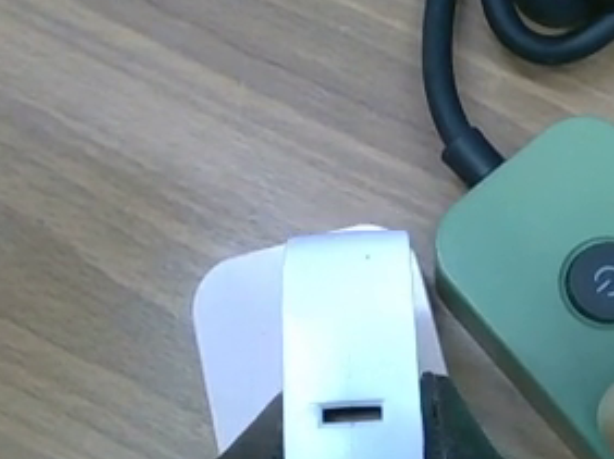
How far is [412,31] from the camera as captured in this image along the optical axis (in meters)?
0.205

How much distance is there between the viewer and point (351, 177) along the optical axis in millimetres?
200

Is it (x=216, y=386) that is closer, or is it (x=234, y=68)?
(x=216, y=386)

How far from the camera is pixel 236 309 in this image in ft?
0.549

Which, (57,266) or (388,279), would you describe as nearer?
(388,279)

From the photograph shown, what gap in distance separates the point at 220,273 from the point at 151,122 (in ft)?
0.189

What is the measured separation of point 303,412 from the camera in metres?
0.101

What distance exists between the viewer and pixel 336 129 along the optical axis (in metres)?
0.203

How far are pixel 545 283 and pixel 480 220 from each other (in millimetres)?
17

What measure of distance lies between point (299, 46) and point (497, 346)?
3.60 inches

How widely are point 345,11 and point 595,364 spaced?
0.347 ft

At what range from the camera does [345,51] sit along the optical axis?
208 millimetres

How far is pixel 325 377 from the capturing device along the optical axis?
10.2 centimetres

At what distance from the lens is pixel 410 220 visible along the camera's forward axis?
194 millimetres

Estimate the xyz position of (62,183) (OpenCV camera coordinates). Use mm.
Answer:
(-58, -11, 213)

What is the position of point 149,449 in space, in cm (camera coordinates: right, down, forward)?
(-3.5, 4.9, 19.3)

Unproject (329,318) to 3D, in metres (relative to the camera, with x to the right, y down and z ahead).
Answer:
(0.003, 0.011, 0.105)

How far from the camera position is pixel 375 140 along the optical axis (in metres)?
0.201

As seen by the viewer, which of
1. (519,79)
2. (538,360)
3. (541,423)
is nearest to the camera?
(538,360)

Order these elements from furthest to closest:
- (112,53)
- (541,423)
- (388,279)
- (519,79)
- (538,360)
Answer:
1. (112,53)
2. (519,79)
3. (541,423)
4. (538,360)
5. (388,279)

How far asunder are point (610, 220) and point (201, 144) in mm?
98

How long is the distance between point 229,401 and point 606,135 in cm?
8.8
